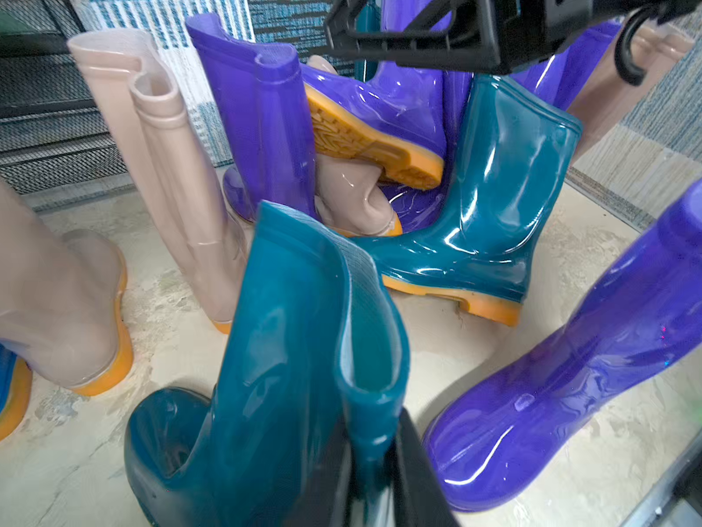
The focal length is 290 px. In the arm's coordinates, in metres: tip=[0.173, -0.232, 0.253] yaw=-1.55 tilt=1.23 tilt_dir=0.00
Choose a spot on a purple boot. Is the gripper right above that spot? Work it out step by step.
Purple boot: pixel (558, 387)
Spot straight below the gripper: (361, 509)
Offset right in the picture ≈ 0.159 m
Offset up in the picture ≈ 0.066 m
Picture right, in the arm's axes = (cos(yaw), sin(yaw)) = (cos(-1.55), sin(-1.55)) = (0.021, -1.000)
Picture up, in the arm's axes = (-sin(yaw), cos(yaw)) = (1.000, 0.021)
Move = offset right × picture right + offset up × picture up = 0.159 × (0.021, -1.000) + 0.066 × (1.000, 0.021) = (0.069, -0.158) m
Target = tip + move = (0.173, -0.232) + (0.069, -0.158) = (0.242, -0.390) m
Distance to move = √(0.069² + (-0.158)²) = 0.172 m
Lined up (within 0.02 m)? 0.172 ≥ 0.02, so no
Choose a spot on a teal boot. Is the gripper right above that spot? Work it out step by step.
Teal boot: pixel (464, 260)
Spot straight below the gripper: (361, 509)
Offset right in the picture ≈ 0.119 m
Offset up in the picture ≈ 0.216 m
Picture right, in the arm's axes = (cos(yaw), sin(yaw)) = (cos(-1.55), sin(-1.55)) = (0.021, -1.000)
Picture up, in the arm's axes = (-sin(yaw), cos(yaw)) = (1.000, 0.021)
Move = offset right × picture right + offset up × picture up = 0.119 × (0.021, -1.000) + 0.216 × (1.000, 0.021) = (0.218, -0.114) m
Target = tip + move = (0.173, -0.232) + (0.218, -0.114) = (0.391, -0.346) m
Distance to move = √(0.218² + (-0.114)²) = 0.246 m
Lined up (within 0.02 m)? 0.246 ≥ 0.02, so no
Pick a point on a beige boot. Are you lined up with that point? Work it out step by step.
Beige boot: pixel (131, 83)
Spot straight below the gripper: (361, 509)
Offset right in the picture ≈ -0.166 m
Offset up in the picture ≈ 0.188 m
Picture right, in the arm's axes = (cos(yaw), sin(yaw)) = (cos(-1.55), sin(-1.55)) = (0.021, -1.000)
Picture up, in the arm's axes = (-sin(yaw), cos(yaw)) = (1.000, 0.021)
Move = offset right × picture right + offset up × picture up = -0.166 × (0.021, -1.000) + 0.188 × (1.000, 0.021) = (0.185, 0.170) m
Target = tip + move = (0.173, -0.232) + (0.185, 0.170) = (0.358, -0.062) m
Distance to move = √(0.185² + 0.170²) = 0.251 m
Lined up (within 0.02 m)? 0.251 ≥ 0.02, so no
